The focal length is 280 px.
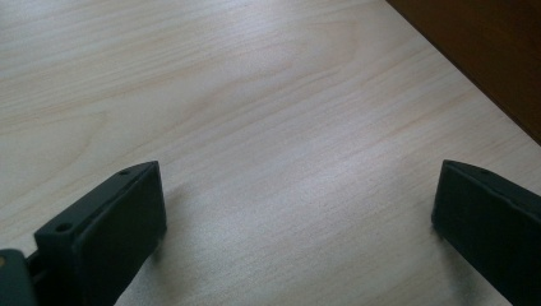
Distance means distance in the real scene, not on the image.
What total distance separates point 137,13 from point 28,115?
0.247ft

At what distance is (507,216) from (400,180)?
0.046m

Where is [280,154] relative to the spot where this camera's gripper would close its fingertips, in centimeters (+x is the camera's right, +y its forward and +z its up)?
(-0.6, 0.1, 0.7)

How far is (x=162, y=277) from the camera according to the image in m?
0.094

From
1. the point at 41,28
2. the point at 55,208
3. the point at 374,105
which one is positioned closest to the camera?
the point at 55,208

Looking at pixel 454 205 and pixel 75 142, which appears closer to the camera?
pixel 454 205

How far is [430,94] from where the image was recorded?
126 millimetres

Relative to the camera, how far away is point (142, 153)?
4.50 inches

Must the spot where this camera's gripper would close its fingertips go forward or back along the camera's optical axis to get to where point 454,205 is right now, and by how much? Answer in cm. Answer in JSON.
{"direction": "back", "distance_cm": 3.5}

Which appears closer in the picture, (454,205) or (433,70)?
(454,205)

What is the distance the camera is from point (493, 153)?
0.370 feet

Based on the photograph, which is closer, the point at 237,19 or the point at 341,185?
the point at 341,185

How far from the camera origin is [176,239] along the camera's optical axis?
10.0cm

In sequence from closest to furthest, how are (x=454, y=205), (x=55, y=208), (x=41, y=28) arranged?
(x=454, y=205) → (x=55, y=208) → (x=41, y=28)

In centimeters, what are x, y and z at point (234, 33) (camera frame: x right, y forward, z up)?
(-1.9, 14.4, 6.2)

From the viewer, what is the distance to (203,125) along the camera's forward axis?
12.0 cm

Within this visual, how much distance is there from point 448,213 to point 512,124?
7.0 cm

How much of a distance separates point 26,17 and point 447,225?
0.716ft

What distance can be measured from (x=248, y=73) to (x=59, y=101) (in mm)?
87

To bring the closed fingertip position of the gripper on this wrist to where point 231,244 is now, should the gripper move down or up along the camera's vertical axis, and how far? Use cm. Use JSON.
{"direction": "down", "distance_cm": 2.5}

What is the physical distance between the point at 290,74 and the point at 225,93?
1.27 inches

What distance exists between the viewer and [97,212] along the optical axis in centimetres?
6.0

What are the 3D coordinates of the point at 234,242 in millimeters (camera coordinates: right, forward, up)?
(-13, 99, -32)

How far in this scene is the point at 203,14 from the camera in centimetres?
15.1

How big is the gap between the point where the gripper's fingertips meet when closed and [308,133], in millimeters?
18

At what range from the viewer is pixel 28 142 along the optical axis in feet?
0.380

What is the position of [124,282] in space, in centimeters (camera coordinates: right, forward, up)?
(-3.5, 6.6, -3.1)
